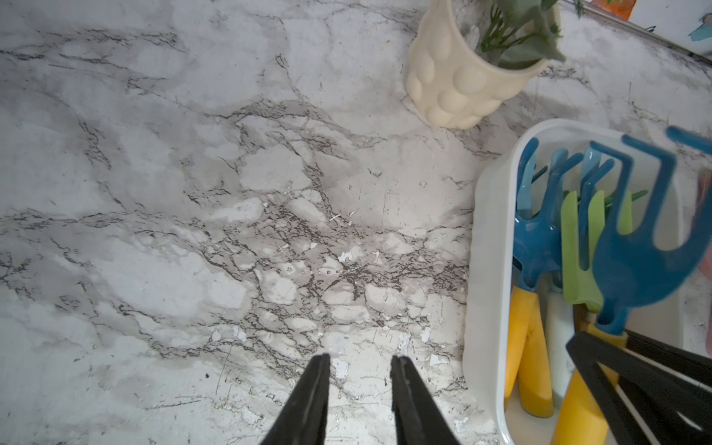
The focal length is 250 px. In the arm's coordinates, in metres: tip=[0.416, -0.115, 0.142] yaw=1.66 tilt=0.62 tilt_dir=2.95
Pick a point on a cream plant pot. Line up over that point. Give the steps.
Cream plant pot: at (458, 87)
Spot straight below the gripper: (332, 307)
Offset right in the picture ≈ 0.087 m
Offset up in the picture ≈ 0.159 m
Picture right, in the arm's axes = (cos(yaw), sin(yaw)) = (cos(1.66), sin(1.66)) = (-0.089, 0.996)
Picture up, in the arm's axes = (-sin(yaw), cos(yaw)) = (-0.996, -0.089)
Move = offset right × picture right + offset up × picture up = 0.087 × (-0.089, 0.996) + 0.159 × (-0.996, -0.089) = (-0.166, 0.073) m
Target = tip + move = (0.416, -0.115) + (-0.166, 0.073) = (0.250, -0.042) m
Distance to move = √((-0.166)² + 0.073²) = 0.181 m
Lined up to begin with (within 0.02 m)? 0.181 ≥ 0.02, so no
